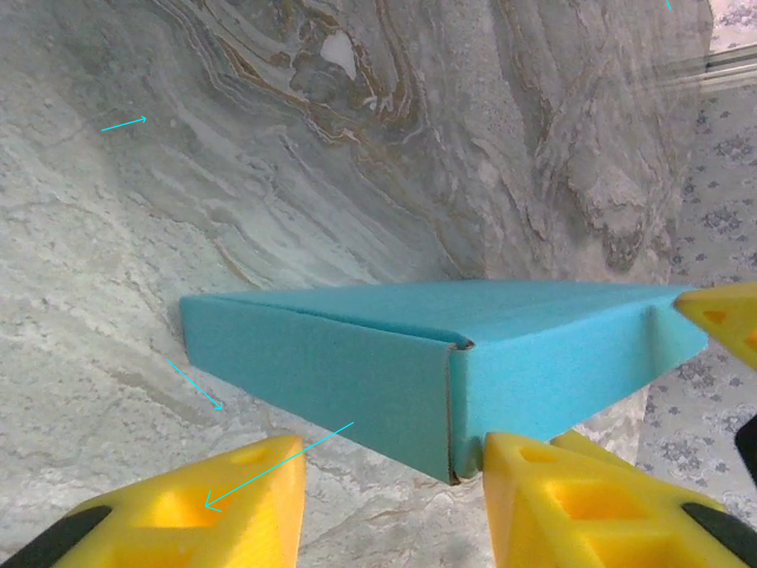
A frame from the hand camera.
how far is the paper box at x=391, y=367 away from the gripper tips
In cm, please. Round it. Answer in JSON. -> {"estimate_cm": 2}
